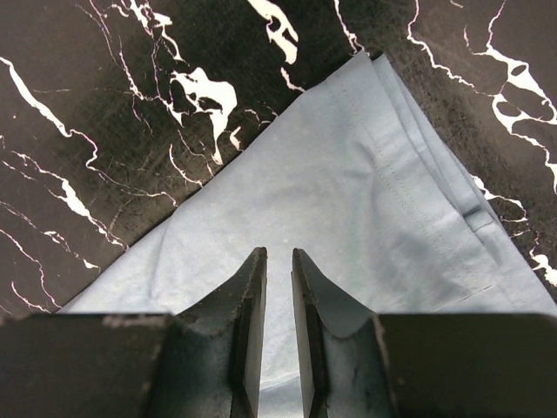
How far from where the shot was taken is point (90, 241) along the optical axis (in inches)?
9.79

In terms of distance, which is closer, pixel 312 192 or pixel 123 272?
pixel 312 192

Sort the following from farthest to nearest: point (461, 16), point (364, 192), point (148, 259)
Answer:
point (148, 259) → point (364, 192) → point (461, 16)

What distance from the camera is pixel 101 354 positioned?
0.104 ft

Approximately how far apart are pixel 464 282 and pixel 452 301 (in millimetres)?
15

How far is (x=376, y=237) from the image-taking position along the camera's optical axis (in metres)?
0.22

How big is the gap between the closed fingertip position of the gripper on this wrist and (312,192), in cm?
7.5

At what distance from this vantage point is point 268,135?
7.97 inches

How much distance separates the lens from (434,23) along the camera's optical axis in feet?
0.56

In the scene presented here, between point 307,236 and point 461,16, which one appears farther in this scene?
point 307,236

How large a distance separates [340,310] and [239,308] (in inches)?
0.95

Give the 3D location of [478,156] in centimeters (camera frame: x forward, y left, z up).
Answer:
(19.7, -11.5, 3.3)

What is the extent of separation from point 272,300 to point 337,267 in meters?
0.05

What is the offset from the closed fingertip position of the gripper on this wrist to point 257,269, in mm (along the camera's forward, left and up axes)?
(-34, 7, 0)

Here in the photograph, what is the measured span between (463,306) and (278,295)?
125mm

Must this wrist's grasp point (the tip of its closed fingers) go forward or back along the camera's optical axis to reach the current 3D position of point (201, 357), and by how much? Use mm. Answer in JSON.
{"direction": "back", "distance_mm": 104}

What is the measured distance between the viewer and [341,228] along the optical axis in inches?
8.80

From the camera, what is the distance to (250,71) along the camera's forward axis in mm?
190

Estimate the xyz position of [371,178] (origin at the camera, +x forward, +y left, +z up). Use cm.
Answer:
(20.6, -5.4, 2.1)

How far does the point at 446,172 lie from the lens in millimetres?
199

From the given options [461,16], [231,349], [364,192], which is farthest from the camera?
[364,192]

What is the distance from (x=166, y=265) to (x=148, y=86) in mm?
118

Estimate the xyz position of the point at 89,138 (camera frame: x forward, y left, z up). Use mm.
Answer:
(215, 123, 47)

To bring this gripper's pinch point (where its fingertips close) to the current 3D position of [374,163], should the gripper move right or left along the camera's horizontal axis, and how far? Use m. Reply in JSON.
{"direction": "right", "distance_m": 0.057}

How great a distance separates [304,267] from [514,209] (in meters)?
0.17

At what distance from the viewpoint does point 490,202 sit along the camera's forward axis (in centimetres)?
20.7

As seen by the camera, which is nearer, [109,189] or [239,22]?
[239,22]
